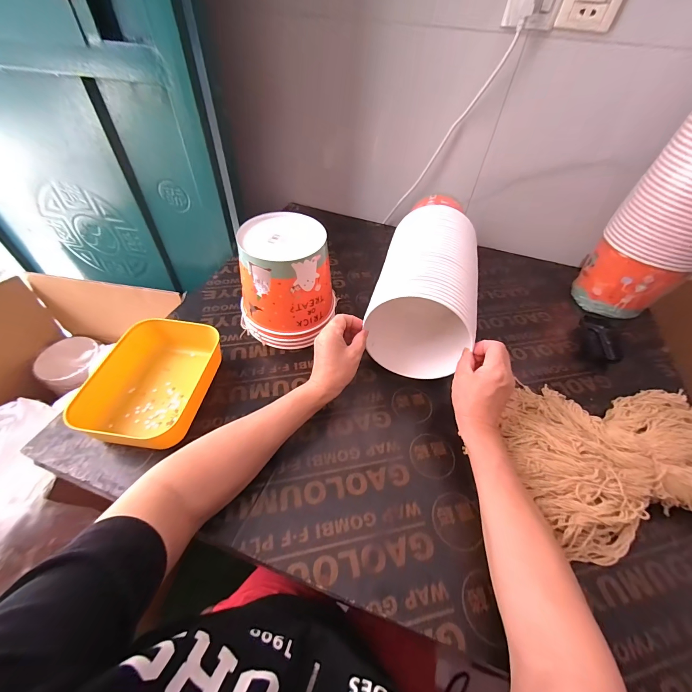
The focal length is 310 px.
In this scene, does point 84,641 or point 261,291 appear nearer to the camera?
point 84,641

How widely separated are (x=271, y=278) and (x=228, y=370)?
6.94 inches

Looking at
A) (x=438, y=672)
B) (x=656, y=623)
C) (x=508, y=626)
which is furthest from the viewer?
(x=438, y=672)

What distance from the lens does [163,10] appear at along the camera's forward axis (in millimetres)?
436

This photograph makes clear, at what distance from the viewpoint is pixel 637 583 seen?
0.345 m

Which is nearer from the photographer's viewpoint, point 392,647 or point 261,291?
point 261,291

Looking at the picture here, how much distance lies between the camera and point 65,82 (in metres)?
0.532

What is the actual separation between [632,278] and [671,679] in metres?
0.572

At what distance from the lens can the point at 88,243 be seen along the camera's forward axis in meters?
0.803

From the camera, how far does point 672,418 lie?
417mm

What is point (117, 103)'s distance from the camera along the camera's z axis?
1.854ft

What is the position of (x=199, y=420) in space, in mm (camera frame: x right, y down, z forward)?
(-211, 107, 445)

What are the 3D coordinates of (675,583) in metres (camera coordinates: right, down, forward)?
(0.370, 0.267, 0.347)

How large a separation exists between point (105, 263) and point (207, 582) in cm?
82.2

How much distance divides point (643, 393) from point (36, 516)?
0.948 meters

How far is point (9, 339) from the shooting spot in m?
0.844

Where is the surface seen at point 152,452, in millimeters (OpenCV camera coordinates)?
(-256, 140, 407)

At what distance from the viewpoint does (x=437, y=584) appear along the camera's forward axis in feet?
1.106

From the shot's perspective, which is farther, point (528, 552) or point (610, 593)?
point (610, 593)

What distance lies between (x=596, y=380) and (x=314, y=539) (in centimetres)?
53.5

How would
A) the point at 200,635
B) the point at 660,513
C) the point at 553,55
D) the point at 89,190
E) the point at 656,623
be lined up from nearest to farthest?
the point at 200,635
the point at 656,623
the point at 660,513
the point at 553,55
the point at 89,190

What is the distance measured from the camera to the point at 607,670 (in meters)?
0.234

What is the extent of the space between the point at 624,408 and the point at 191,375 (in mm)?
650
